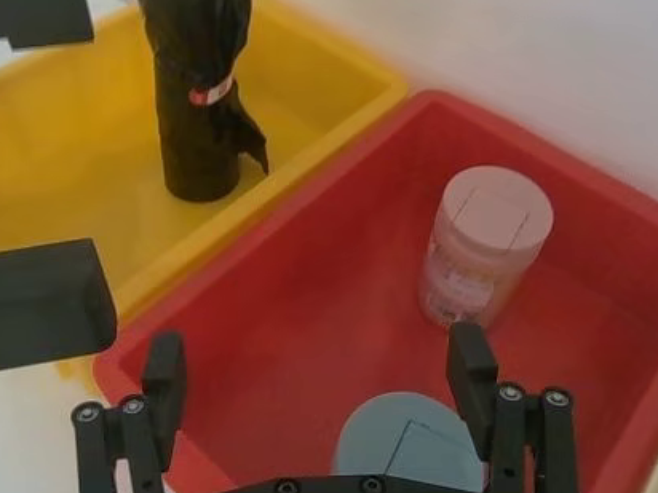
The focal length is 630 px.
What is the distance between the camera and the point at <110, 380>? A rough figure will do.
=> ~9 in
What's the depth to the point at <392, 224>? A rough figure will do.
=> ~15 in
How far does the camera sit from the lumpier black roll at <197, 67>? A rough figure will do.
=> ~11 in
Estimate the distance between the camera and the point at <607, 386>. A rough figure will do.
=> ~13 in
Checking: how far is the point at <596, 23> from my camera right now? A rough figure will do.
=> ~12 in
